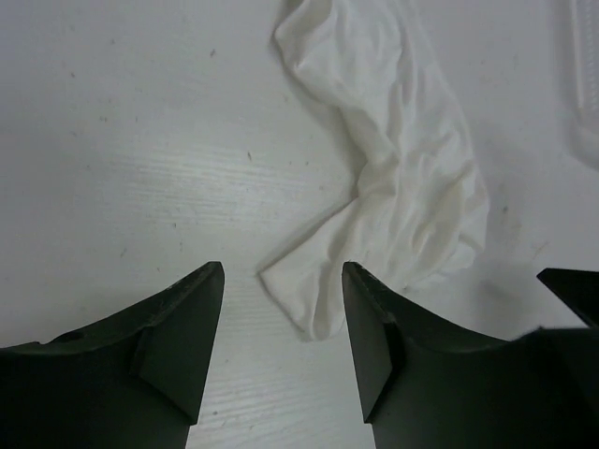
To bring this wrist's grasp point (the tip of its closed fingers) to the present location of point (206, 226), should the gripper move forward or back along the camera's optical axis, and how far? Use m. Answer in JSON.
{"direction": "forward", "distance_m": 0.059}

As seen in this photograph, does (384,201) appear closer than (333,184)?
No

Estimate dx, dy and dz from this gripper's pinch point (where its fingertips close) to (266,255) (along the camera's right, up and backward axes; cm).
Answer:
(-1.2, 0.0, -7.9)

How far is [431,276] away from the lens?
12.40 inches

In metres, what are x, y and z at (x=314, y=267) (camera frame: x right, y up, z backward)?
(0.015, -0.026, -0.246)

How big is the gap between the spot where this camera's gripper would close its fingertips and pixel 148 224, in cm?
8.5

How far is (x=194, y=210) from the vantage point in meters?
0.205

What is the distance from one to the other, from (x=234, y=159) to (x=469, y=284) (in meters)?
0.255

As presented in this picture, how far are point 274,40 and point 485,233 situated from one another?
27.2 centimetres

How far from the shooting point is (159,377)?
83mm

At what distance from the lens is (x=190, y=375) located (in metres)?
0.108

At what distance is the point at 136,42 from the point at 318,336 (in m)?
0.207

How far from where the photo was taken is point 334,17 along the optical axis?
27.6 centimetres

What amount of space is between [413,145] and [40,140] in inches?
10.52

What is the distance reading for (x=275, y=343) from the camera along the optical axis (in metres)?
0.227

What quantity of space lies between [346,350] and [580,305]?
19.1 cm

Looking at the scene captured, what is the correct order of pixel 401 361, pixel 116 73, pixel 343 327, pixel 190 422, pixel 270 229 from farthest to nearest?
pixel 343 327, pixel 270 229, pixel 116 73, pixel 190 422, pixel 401 361

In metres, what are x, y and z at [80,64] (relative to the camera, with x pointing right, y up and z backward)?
(-0.105, 0.083, -0.180)

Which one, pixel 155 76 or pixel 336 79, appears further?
pixel 336 79

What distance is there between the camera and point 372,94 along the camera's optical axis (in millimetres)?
291

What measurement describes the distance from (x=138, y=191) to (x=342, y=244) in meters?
0.138

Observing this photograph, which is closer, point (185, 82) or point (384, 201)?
point (185, 82)

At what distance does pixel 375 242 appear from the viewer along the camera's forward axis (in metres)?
0.280

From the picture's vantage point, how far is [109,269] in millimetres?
180

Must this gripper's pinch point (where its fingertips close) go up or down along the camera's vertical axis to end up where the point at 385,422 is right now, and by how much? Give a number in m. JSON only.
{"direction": "down", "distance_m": 0.029}

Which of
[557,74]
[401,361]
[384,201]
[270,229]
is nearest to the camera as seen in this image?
[401,361]

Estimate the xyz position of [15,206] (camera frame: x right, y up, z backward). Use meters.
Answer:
(-0.124, 0.011, -0.161)
